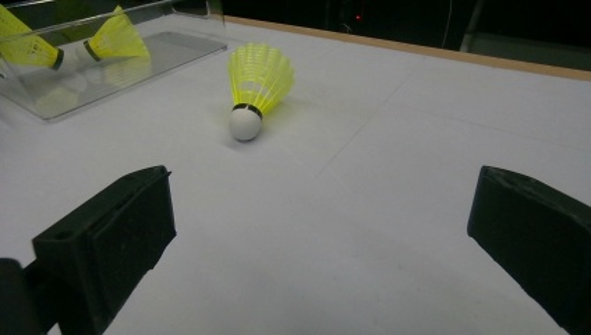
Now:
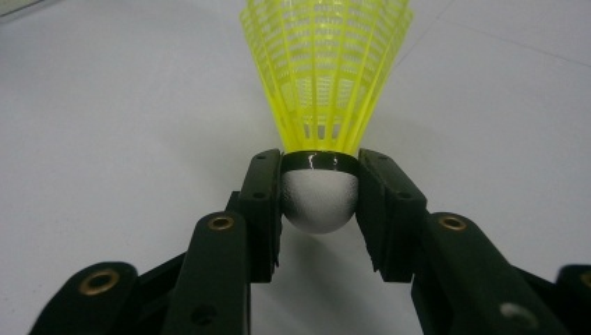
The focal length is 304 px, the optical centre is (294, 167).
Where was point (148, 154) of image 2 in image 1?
hidden
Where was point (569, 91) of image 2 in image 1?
[488, 149]
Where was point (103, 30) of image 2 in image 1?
[130, 123]
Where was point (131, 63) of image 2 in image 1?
[151, 145]
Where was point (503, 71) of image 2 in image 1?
[438, 137]
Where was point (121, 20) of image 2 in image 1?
[144, 115]
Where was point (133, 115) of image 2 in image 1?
hidden
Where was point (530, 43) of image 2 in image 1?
[458, 117]
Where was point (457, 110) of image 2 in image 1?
[401, 167]
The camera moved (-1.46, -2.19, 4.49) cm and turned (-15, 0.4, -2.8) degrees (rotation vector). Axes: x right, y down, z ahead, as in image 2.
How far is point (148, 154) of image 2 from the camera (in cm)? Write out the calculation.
Match in image 1: hidden, so can't triangulate
Depth: about 15.2 cm
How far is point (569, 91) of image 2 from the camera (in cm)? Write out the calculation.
Match in image 1: (488, 149)
Lens distortion: small
Corrected for the turn = (488, 149) rotated by (15, -0.4, 2.8) degrees = (497, 76)
Parallax in x = 497 - 569 = -72 px
Pixels from centre = 497 - 294 = 203 px
Depth = (focal length * move right - pixels from centre * move ahead) / parallax = (304 * (-1.46) - 203 * 4.49) / (-72) = (-443.84 - 911.47) / (-72) = -1355.31 / (-72) = 18.8 cm
